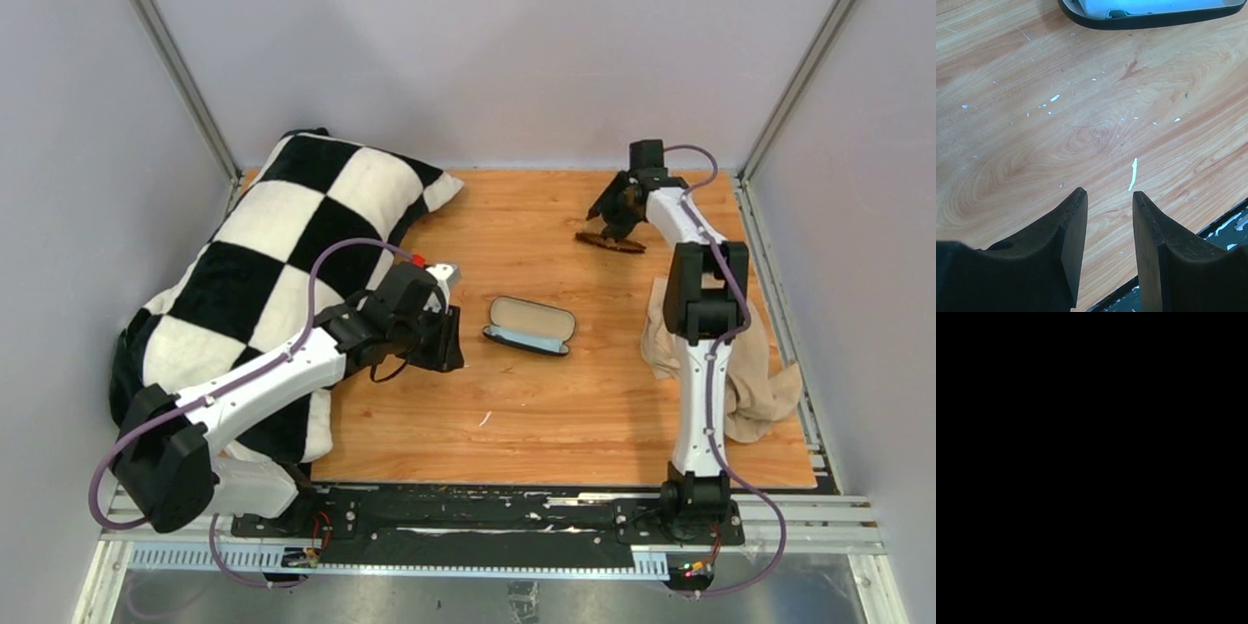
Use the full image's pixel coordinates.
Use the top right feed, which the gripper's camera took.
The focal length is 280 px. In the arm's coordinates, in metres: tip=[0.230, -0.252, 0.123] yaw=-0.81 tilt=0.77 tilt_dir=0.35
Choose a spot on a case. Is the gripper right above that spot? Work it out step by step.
Case: pixel (1154, 18)
Spot straight below the gripper: (1064, 157)
Gap right in the image ≈ 0.057 m
Gap up in the image ≈ 0.110 m
Image right, in the arm's axes = (cos(yaw), sin(yaw)) = (cos(-0.81), sin(-0.81)) = (0.689, -0.724)
Image up, in the arm's axes = (-sin(yaw), cos(yaw)) = (0.724, 0.689)
Move = gap right · image right + gap up · image up = 0.057 · (0.689, -0.724) + 0.110 · (0.724, 0.689) = (0.119, 0.035) m
Goal = tip + move = (0.230, -0.252) + (0.119, 0.035) = (0.349, -0.217) m
Length of the move = √(0.119² + 0.035²) = 0.124 m
Lined up (within 0.02 m)? 0.124 ≥ 0.02, so no
